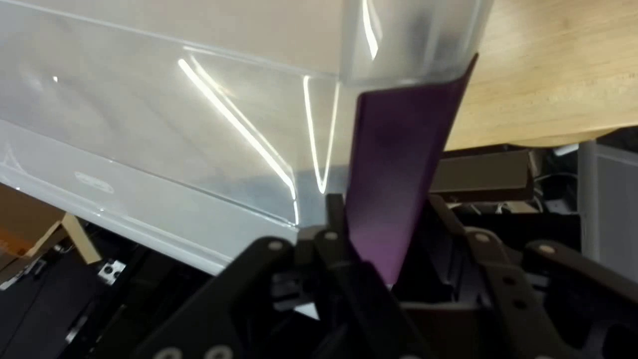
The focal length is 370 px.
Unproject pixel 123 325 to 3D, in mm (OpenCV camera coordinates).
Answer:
(-579, 432, 1081)

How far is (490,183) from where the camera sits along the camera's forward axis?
130.8 cm

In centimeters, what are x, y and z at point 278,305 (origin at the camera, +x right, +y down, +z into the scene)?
(-1.3, 4.0, 11.7)

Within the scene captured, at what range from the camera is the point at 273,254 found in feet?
0.368

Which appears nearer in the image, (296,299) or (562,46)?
(296,299)

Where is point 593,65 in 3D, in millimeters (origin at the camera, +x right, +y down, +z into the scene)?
(186, -78, 248)

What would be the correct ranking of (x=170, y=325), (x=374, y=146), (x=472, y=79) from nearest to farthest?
(x=170, y=325) < (x=374, y=146) < (x=472, y=79)

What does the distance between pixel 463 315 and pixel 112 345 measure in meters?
1.218

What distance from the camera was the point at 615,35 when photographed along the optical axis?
0.754 feet

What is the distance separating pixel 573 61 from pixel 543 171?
56.42 inches

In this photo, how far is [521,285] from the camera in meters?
0.094

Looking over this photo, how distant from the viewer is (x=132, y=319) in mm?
1068

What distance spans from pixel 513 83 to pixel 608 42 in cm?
6.0

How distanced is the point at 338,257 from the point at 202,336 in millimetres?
45

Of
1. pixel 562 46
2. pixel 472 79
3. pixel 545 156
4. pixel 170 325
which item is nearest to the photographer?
pixel 170 325

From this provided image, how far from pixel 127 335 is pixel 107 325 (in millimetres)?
181

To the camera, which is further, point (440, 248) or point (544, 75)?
point (544, 75)

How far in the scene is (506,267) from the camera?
0.335 ft

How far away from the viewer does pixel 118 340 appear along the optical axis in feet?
3.407

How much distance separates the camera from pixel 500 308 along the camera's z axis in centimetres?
8.5

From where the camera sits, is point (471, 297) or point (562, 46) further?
point (562, 46)

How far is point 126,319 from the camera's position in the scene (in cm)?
109.1

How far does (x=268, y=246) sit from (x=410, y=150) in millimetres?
60
